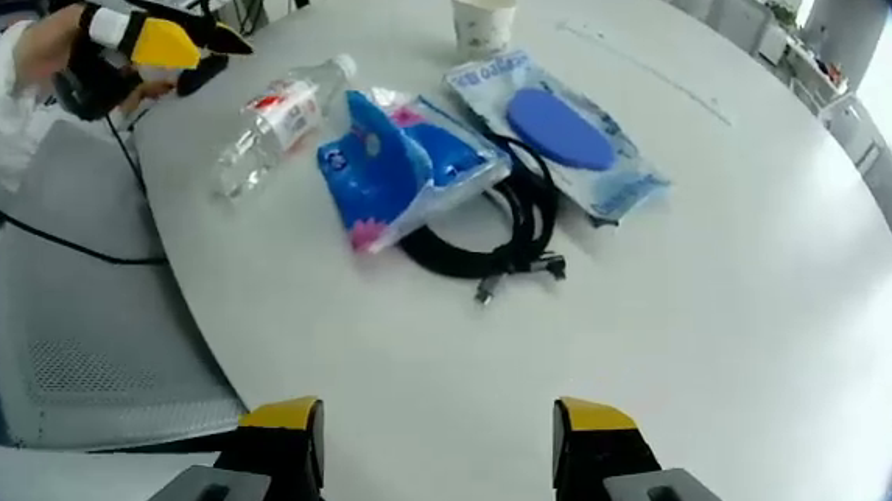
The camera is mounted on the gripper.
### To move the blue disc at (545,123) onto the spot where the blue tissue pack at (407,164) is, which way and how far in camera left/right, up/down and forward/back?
11.0 cm left; 5.3 cm down; 4.8 cm back

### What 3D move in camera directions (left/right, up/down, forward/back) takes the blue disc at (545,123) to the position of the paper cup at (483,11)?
4.6 cm left; 11.9 cm up; 0.3 cm back

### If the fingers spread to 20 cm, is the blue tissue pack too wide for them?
no

